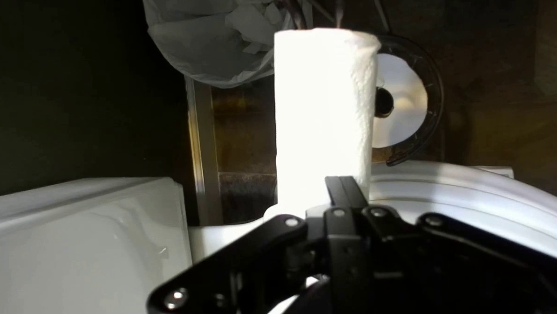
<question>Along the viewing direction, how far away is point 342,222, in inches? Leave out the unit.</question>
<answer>4.7</answer>
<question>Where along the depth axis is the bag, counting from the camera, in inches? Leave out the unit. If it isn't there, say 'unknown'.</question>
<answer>26.1</answer>
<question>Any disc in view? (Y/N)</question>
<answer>Y</answer>
